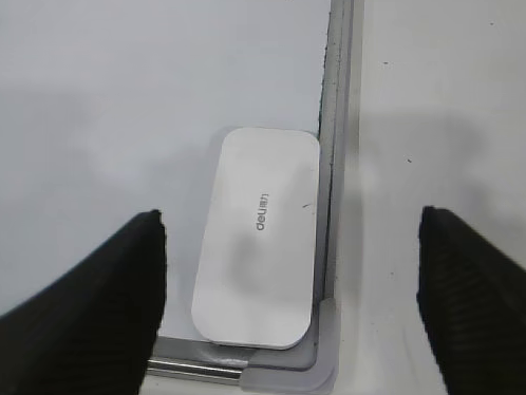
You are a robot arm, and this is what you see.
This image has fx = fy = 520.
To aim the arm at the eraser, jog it 0.6in left and 3.8in down.
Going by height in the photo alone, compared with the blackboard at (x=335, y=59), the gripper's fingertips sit lower.
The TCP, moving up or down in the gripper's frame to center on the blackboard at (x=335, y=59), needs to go 1.6in down.
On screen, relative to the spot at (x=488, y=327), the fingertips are higher.
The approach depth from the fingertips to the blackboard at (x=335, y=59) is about 11.5in.
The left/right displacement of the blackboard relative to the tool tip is 1.6in right.
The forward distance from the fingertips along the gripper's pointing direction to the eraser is 4.9in.
